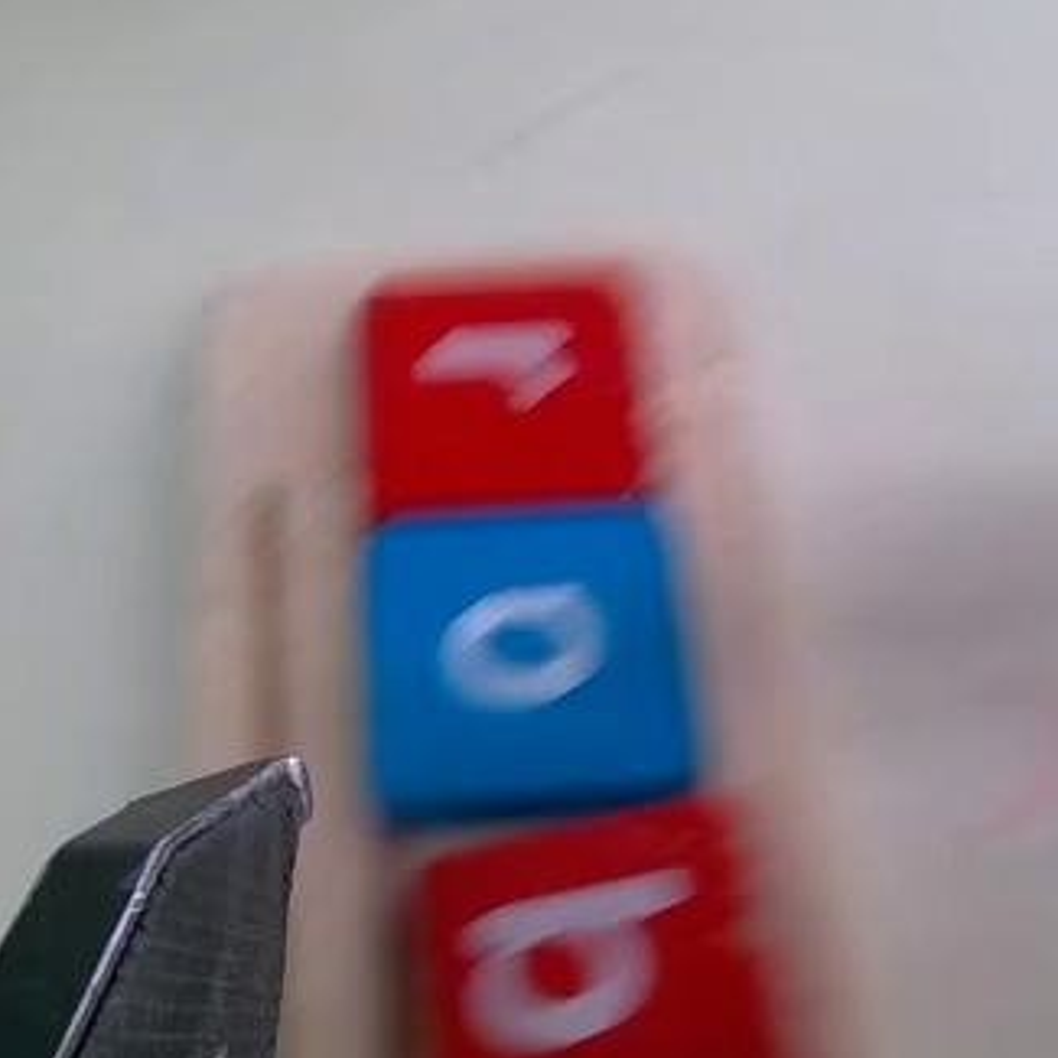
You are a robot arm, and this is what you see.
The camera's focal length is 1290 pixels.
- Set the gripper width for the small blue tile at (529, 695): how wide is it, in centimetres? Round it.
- Probably around 3 centimetres.
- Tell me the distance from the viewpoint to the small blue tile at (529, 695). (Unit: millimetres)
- Roughly 120 millimetres.
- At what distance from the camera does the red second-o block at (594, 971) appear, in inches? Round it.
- It's 4 inches away.
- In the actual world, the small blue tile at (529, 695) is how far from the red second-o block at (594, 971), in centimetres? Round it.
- Looks like 3 centimetres.
